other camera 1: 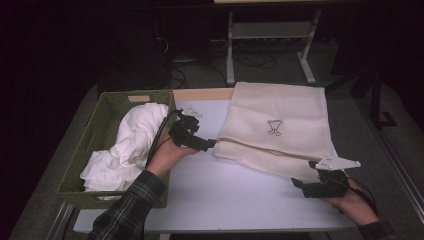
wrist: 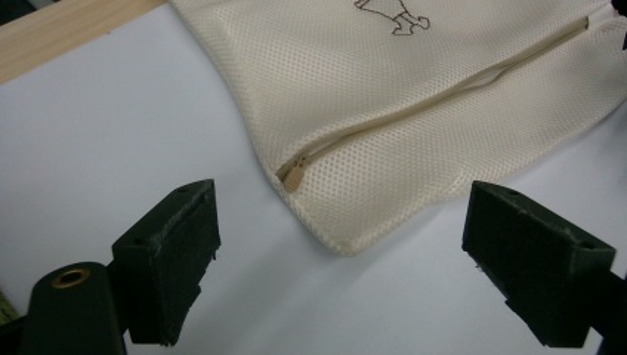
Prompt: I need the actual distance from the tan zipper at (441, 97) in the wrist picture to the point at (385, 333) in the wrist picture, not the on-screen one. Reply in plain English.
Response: Roughly 18.4 centimetres.

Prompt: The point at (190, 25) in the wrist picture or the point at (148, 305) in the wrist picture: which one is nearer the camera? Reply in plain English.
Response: The point at (148, 305) in the wrist picture, I think.

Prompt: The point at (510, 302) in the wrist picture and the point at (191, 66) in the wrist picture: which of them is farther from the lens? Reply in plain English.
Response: The point at (191, 66) in the wrist picture, it's more distant.

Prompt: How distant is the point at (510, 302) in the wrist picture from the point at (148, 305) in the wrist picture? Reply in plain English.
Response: roughly 8.6 centimetres

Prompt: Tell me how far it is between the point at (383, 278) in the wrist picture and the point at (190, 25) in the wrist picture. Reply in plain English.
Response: 26.0 centimetres or so.

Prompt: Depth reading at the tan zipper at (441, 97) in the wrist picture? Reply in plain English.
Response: About 26.0 centimetres.

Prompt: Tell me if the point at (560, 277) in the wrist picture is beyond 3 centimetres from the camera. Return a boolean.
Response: true

